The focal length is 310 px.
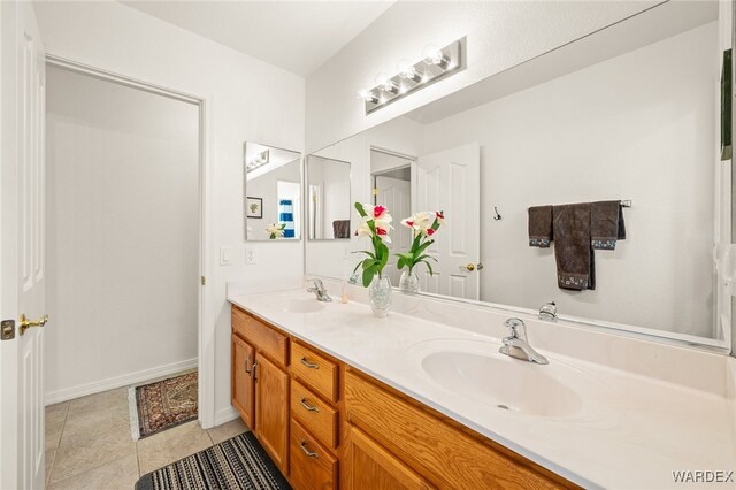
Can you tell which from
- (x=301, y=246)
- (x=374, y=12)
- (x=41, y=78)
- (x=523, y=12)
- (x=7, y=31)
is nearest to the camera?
(x=7, y=31)

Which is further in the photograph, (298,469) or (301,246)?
(301,246)

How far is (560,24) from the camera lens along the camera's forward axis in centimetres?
108

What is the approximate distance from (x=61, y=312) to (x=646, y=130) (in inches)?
137

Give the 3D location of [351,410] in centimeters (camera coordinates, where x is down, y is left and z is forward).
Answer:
(54, 5, 102)

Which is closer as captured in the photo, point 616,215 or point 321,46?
point 616,215

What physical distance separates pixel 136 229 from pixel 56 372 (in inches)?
45.3

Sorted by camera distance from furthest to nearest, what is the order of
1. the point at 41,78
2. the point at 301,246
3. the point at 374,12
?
the point at 301,246, the point at 374,12, the point at 41,78

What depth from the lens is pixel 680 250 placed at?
0.86m

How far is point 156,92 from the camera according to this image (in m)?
1.82

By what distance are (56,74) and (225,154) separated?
4.89ft

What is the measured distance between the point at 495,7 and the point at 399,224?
3.25ft

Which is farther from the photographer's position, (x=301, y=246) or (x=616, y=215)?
(x=301, y=246)

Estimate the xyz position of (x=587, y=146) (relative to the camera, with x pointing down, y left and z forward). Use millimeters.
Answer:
(-322, -717, 1022)

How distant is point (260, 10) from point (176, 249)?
205 cm

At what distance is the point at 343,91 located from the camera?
6.81 ft

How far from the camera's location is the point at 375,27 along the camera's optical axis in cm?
182

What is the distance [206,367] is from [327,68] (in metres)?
2.17

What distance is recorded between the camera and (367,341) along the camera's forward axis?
3.84ft

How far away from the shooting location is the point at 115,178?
251cm

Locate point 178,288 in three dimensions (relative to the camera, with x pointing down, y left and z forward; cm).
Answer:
(39, 171, 283)

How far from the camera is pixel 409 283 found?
1599 millimetres

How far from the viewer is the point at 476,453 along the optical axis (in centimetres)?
67
